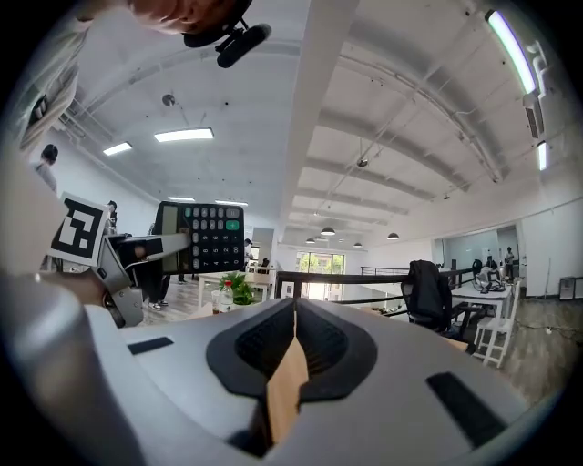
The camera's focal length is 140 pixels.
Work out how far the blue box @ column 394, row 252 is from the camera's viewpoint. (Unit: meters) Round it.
This image doesn't seem to have a blue box in it.
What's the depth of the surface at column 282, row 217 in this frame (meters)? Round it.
~3.6 meters
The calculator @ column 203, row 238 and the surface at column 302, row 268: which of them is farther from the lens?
the surface at column 302, row 268
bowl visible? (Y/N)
N
